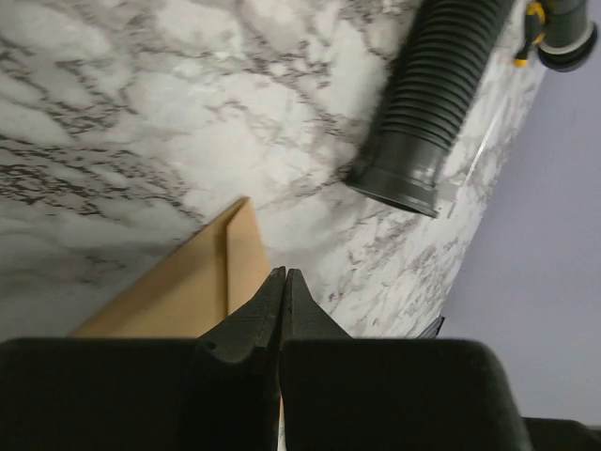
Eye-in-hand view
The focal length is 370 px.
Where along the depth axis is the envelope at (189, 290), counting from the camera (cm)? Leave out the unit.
15.7
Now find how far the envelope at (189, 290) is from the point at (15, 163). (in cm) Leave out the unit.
8.2
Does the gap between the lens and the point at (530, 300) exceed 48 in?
No.
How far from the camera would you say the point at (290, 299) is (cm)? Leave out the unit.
10.8
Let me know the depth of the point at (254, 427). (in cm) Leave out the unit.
6.4
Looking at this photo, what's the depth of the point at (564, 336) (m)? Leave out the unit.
0.722
